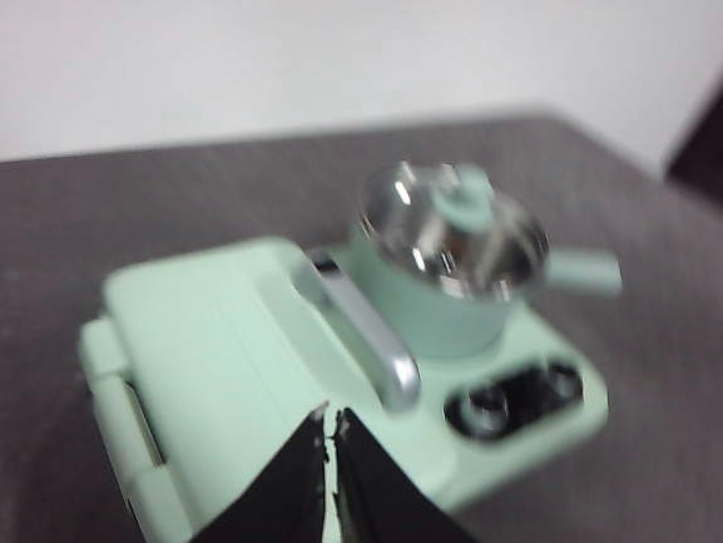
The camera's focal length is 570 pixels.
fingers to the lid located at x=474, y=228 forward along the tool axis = 321 mm
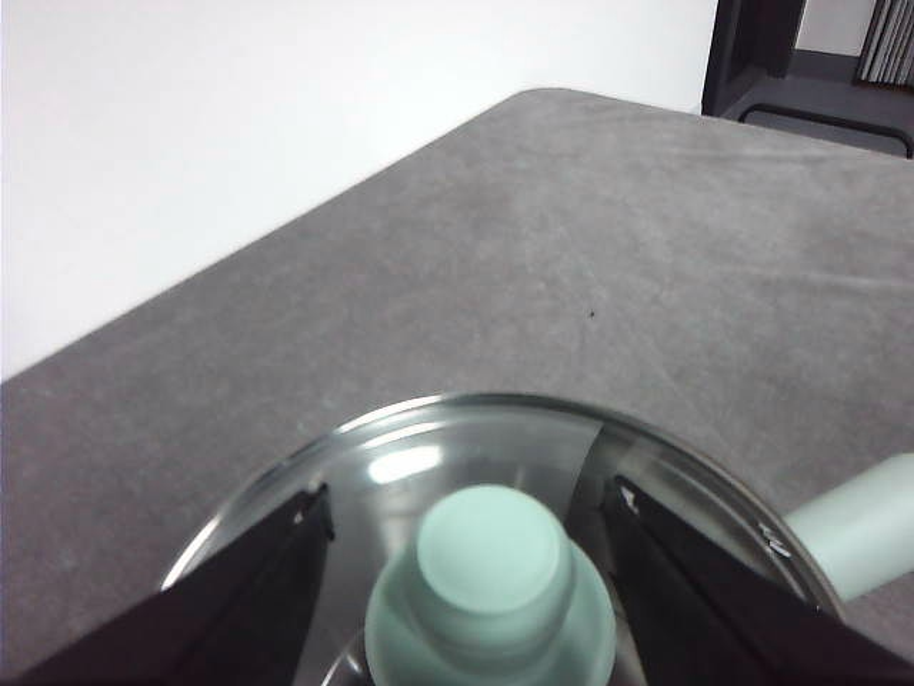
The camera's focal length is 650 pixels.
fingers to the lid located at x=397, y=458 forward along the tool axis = 71 mm
